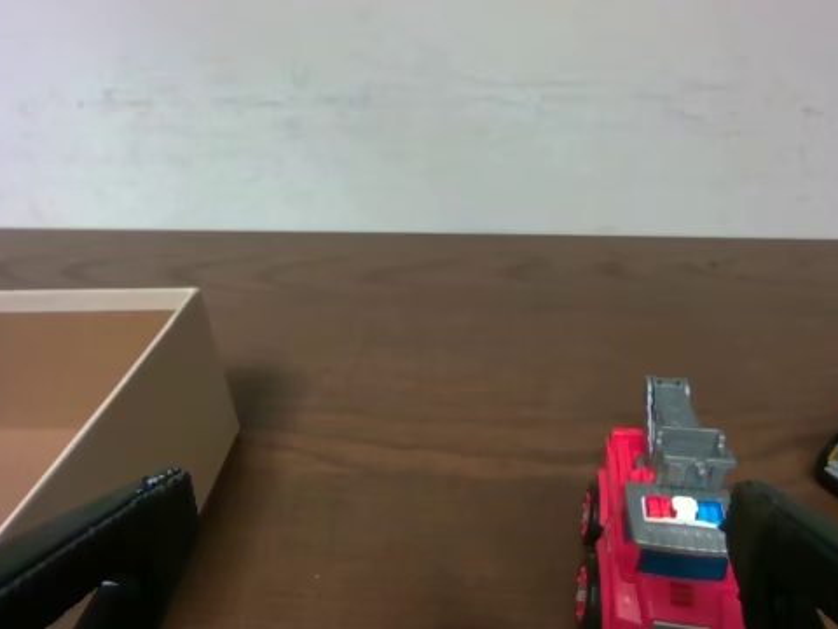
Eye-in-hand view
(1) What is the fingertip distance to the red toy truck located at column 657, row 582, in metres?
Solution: 0.155 metres.
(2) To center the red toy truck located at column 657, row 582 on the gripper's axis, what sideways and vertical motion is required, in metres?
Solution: 0.076 metres to the right; 0.110 metres down.
